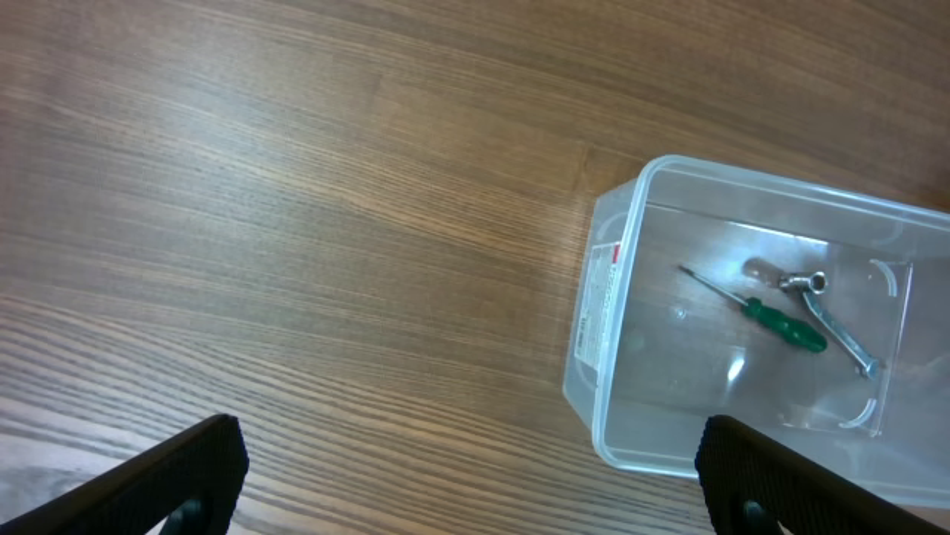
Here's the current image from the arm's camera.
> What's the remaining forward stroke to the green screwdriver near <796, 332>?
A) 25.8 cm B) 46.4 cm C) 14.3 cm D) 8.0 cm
A)
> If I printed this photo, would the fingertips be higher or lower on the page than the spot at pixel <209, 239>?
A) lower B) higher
A)
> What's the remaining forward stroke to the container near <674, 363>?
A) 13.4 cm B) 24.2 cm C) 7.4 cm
B)
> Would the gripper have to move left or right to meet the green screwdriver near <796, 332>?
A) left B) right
B)
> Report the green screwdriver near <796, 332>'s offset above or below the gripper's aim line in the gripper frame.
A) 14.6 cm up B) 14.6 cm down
B)
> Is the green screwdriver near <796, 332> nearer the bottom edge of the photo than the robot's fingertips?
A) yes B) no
B)
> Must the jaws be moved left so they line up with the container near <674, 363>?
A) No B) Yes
A)
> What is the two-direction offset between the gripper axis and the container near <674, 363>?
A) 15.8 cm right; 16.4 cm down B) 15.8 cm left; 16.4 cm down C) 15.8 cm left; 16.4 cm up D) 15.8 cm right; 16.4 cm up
A)
